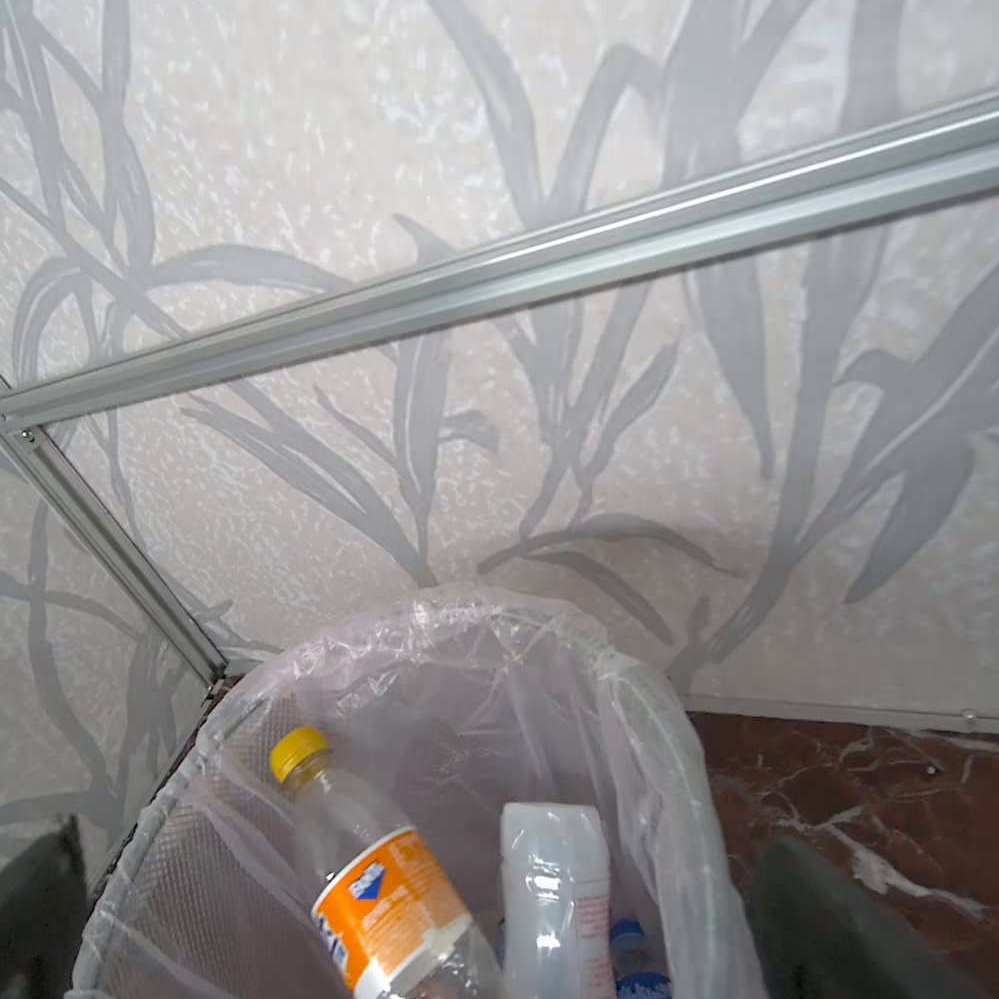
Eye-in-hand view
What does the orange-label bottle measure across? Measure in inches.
2.4 in
